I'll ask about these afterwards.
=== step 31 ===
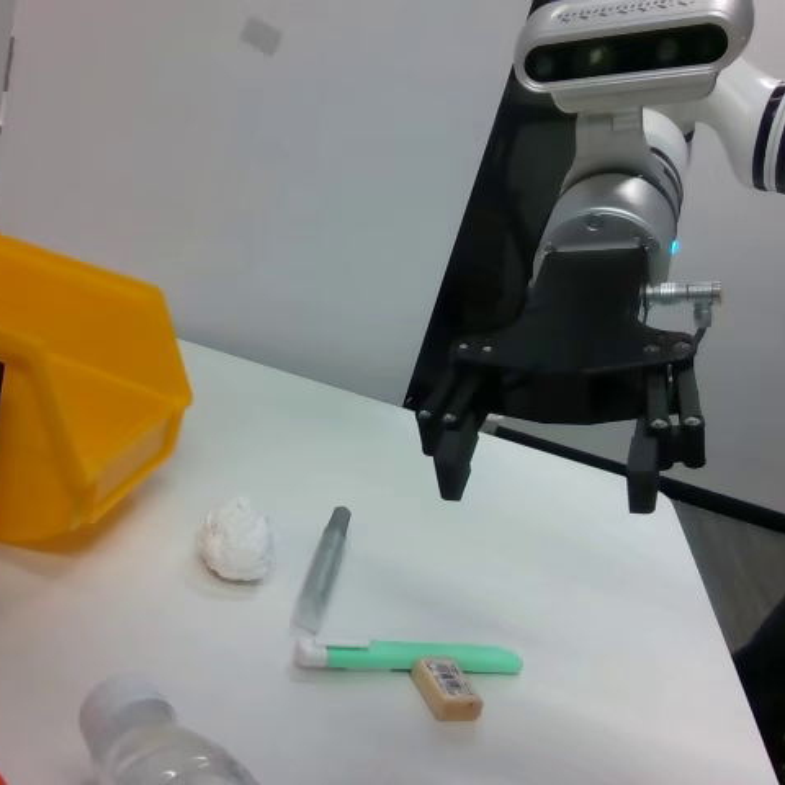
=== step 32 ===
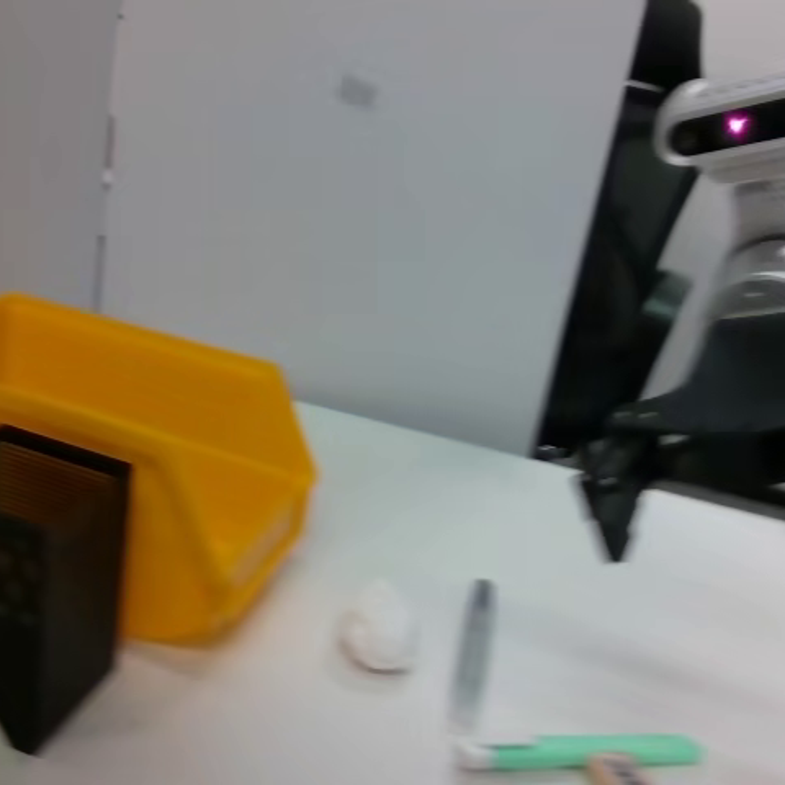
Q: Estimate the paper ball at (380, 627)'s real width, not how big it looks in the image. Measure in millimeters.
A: 40
